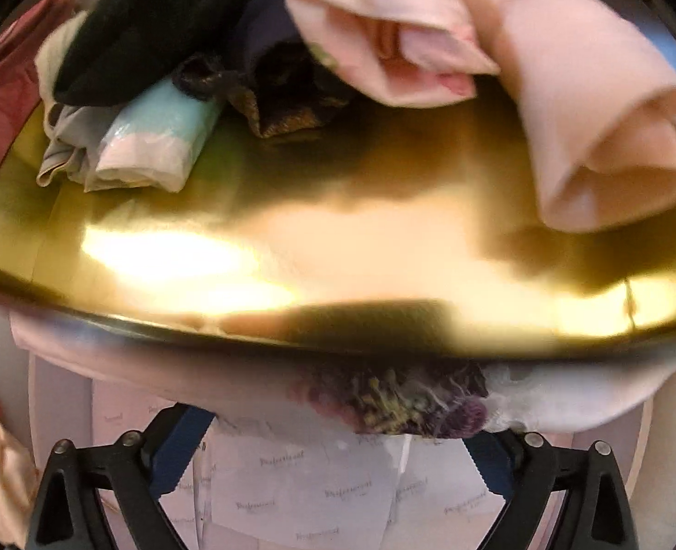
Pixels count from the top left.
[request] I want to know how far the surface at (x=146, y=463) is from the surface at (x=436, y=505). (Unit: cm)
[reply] It's about 16.9 cm.
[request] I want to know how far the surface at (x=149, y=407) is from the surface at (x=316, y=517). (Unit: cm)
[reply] It's about 14.0 cm.
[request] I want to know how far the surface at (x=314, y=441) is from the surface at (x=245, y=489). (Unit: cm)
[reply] It's about 6.2 cm.
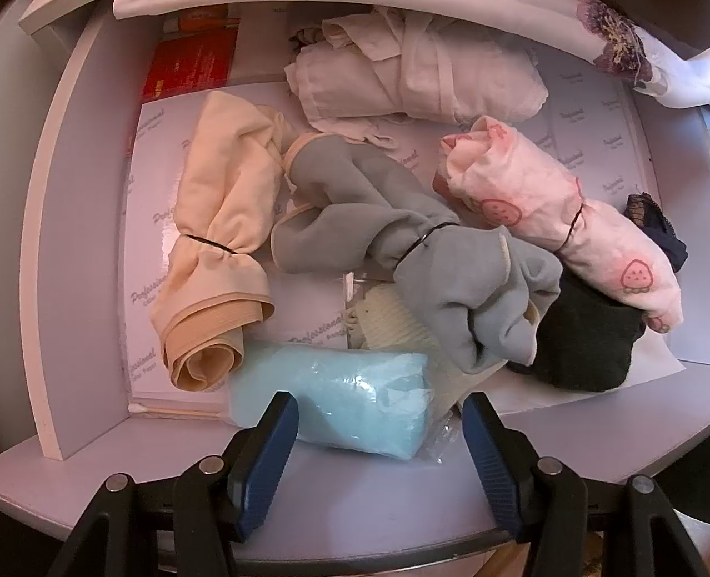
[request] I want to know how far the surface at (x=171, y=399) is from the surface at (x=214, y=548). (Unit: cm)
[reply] It's about 15.3 cm.
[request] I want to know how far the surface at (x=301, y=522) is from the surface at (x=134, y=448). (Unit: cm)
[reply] It's about 10.7 cm.
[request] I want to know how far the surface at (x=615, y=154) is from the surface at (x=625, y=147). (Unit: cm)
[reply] It's about 1.8 cm.
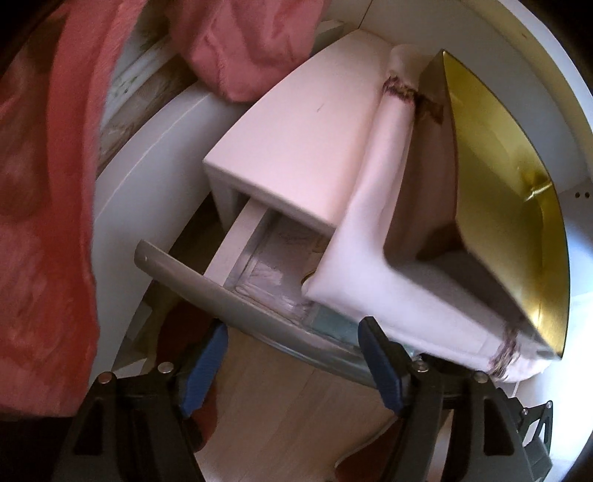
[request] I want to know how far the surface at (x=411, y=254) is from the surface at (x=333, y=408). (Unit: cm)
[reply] It's about 39.6 cm.
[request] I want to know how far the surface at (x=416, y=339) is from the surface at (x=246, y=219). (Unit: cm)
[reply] It's about 16.7 cm.
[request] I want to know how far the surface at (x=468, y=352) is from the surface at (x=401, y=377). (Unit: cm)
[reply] It's about 14.3 cm.
